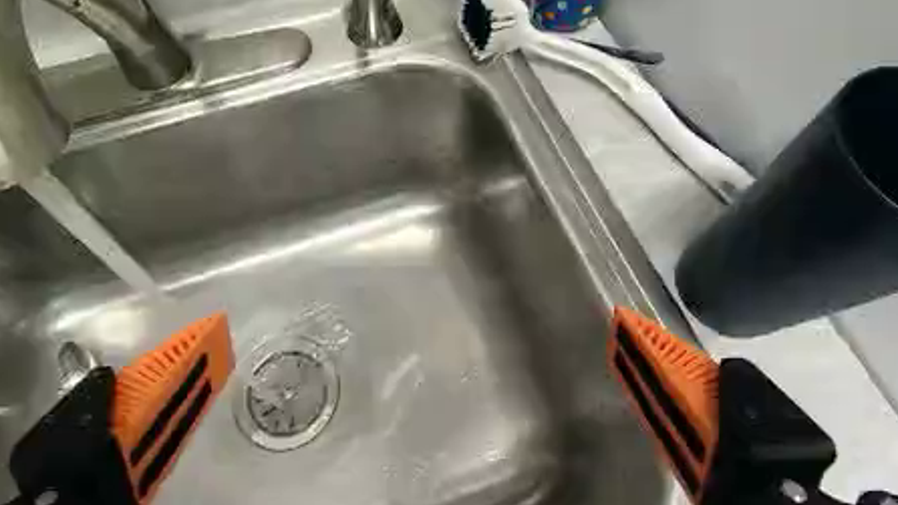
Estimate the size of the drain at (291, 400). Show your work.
Actual size ~ 10.5 cm
Edge pixels: (238, 400), (337, 400)
Size in the image = 337 - 238 = 99 px
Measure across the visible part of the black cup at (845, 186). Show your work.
Actual size ~ 8.8 cm
Edge pixels: (818, 113), (886, 292)
Size in the image = sqrt((886 - 818)**2 + (292 - 113)**2) = 191 px
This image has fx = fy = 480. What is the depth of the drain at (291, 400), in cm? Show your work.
Depth = focal length * actual size / size in the image = 480 * 10.5 / 99 = 50.9 cm
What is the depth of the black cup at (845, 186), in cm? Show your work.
Depth = focal length * actual size / size in the image = 480 * 8.8 / 191 = 22.1 cm
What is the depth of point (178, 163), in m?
0.446
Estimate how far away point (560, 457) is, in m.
0.439
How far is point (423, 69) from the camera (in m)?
0.445
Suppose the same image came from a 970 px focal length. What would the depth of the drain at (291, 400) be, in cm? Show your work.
Depth = focal length * actual size / size in the image = 970 * 10.5 / 99 = 102.9 cm
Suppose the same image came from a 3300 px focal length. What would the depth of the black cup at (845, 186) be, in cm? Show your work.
Depth = focal length * actual size / size in the image = 3300 * 8.8 / 191 = 152.0 cm
